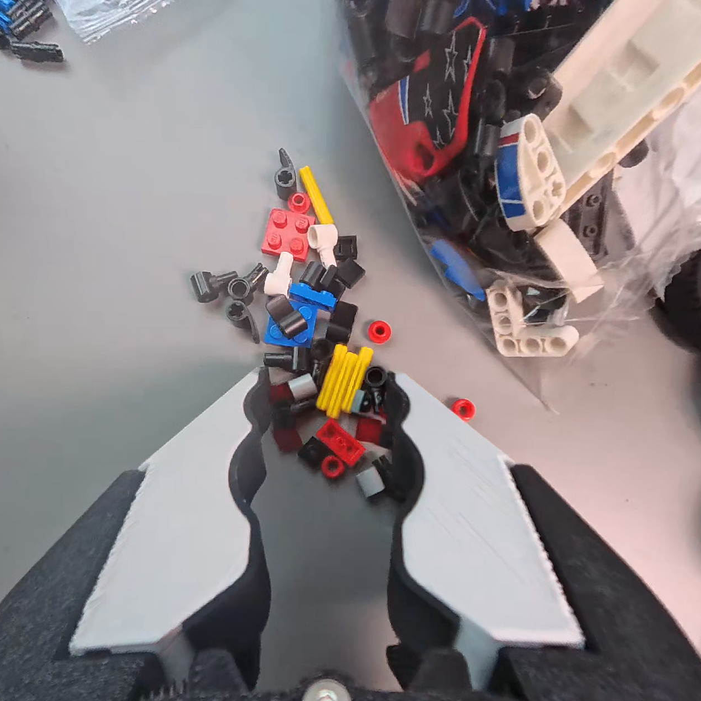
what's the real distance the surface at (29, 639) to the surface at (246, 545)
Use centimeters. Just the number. 3.2
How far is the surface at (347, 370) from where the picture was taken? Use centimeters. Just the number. 15.1
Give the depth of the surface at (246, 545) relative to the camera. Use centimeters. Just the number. 7.1
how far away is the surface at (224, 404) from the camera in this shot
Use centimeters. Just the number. 11.1
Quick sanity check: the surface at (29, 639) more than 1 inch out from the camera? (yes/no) Yes.
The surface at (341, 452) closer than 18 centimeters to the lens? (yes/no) Yes.
